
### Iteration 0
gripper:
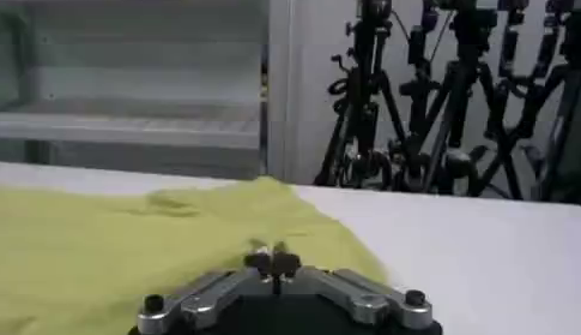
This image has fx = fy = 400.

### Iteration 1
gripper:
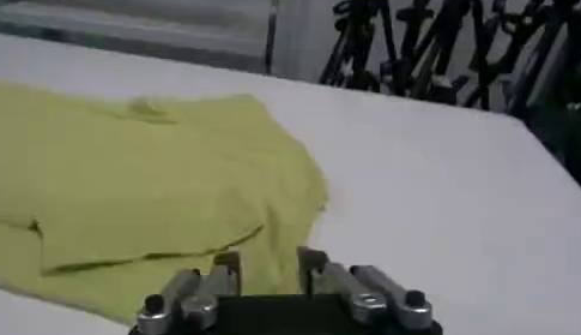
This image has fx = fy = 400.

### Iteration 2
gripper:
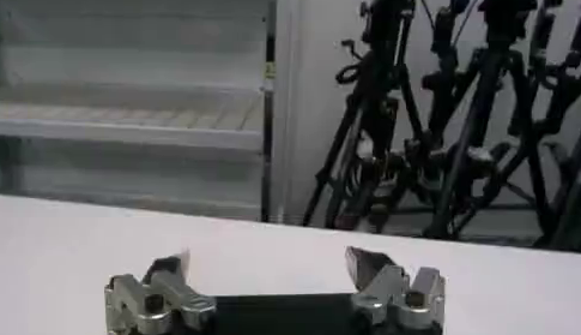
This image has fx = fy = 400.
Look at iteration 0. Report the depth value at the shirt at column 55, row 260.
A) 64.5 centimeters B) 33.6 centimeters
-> B
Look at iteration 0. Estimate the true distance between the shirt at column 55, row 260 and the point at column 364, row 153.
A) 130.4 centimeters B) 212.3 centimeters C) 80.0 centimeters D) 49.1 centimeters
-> C

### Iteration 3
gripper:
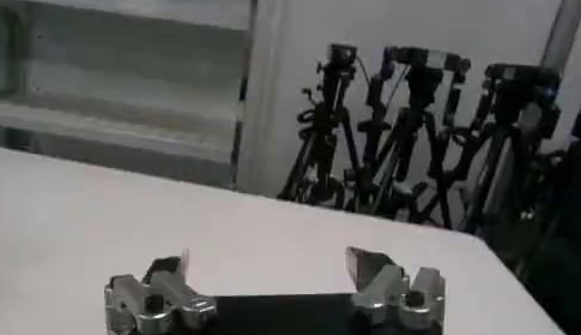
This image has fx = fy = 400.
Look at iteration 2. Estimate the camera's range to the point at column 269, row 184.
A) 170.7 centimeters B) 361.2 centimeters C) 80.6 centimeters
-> C
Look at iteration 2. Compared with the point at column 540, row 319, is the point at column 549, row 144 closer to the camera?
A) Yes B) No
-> B
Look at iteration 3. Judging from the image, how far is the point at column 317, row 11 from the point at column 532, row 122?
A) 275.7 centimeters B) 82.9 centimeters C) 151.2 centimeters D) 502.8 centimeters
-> B
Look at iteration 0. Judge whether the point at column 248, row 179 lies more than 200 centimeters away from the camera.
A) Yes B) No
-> B
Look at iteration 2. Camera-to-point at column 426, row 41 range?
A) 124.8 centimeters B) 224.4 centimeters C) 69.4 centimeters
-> A
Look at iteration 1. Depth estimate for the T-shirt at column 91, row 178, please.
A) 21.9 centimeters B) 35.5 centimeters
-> B
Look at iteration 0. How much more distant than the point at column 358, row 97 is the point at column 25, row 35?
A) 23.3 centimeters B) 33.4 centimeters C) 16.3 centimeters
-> B
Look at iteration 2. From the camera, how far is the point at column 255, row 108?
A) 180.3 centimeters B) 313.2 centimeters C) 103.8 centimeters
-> C
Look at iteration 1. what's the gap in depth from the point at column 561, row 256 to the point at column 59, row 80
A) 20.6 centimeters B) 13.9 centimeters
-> A
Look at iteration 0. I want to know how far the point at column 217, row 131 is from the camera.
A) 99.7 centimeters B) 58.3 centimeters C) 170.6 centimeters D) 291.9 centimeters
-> A
